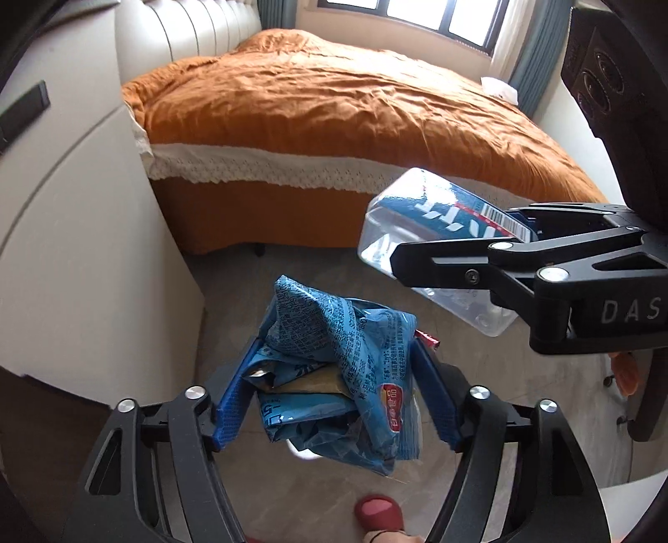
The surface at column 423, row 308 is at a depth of 80.9 cm.
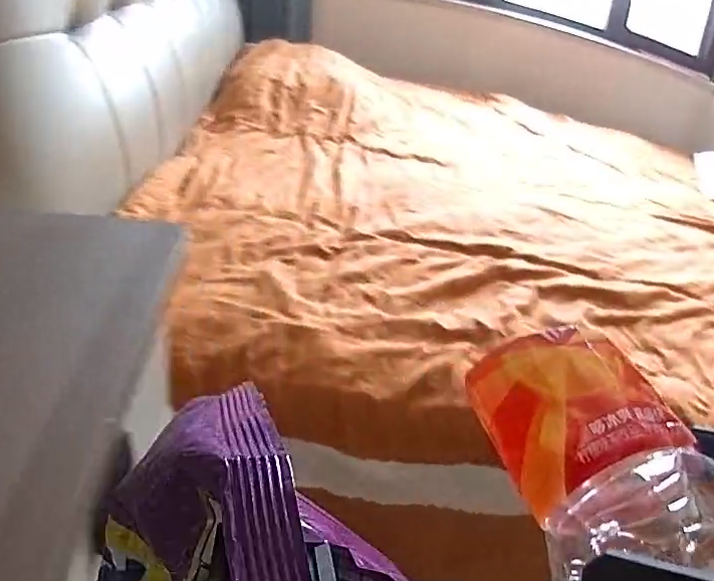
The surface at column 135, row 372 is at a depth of 28.2 cm.
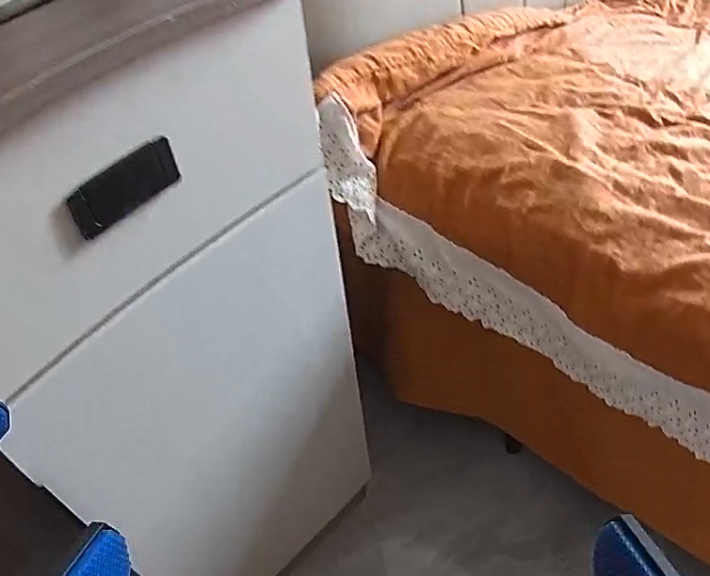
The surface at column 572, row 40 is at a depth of 88.6 cm.
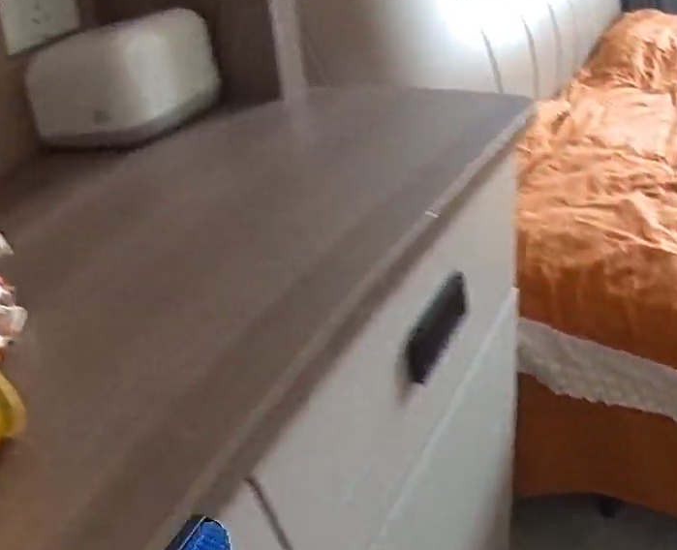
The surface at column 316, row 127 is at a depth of 40.1 cm.
